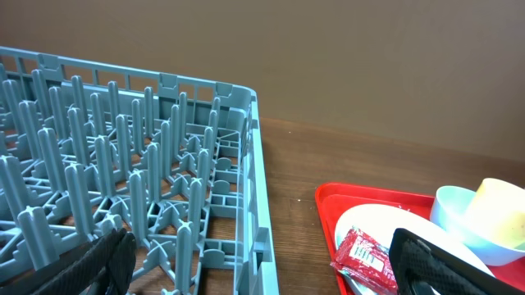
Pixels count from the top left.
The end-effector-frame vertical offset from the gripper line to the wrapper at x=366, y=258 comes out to 15 cm down.
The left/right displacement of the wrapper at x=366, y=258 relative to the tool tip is 11 cm right.
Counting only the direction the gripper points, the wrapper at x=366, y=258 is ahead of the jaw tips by 12 cm.
